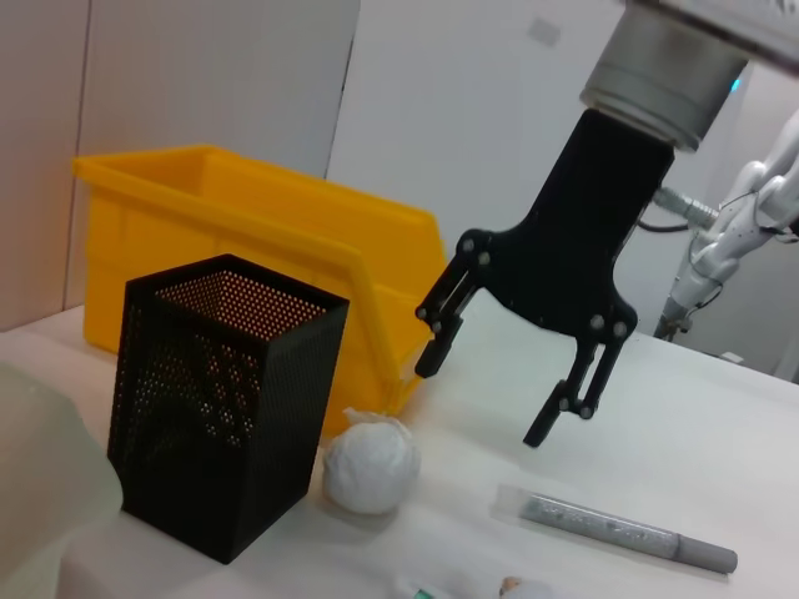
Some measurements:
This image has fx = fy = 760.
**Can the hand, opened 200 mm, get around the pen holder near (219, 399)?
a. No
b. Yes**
b. Yes

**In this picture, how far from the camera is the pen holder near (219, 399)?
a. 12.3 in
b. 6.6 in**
a. 12.3 in

